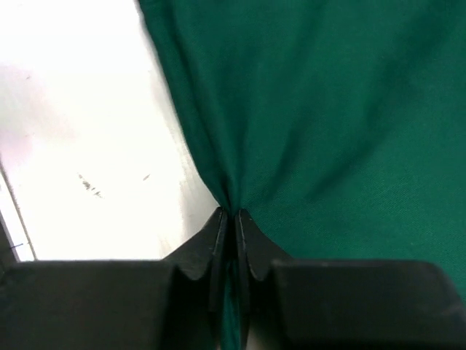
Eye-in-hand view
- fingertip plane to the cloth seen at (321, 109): 3.0 cm.
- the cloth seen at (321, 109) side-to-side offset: Right: 4.6 cm.
